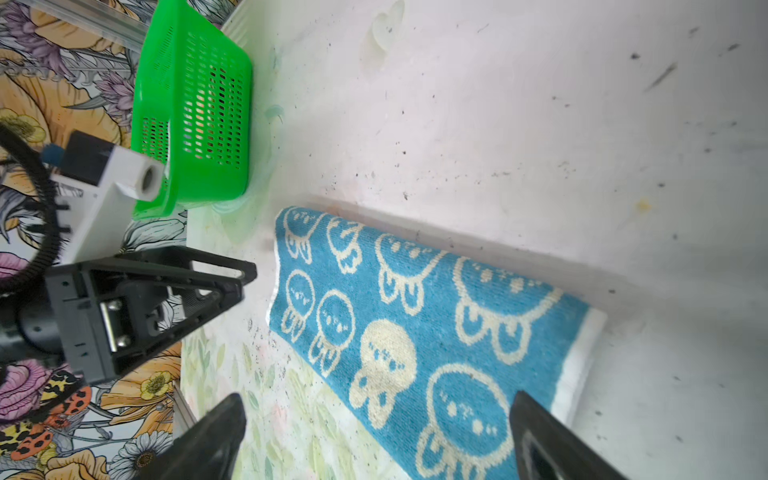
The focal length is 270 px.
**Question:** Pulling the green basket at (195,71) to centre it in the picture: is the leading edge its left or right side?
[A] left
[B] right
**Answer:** B

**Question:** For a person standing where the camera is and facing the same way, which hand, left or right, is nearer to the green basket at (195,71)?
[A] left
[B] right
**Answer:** A

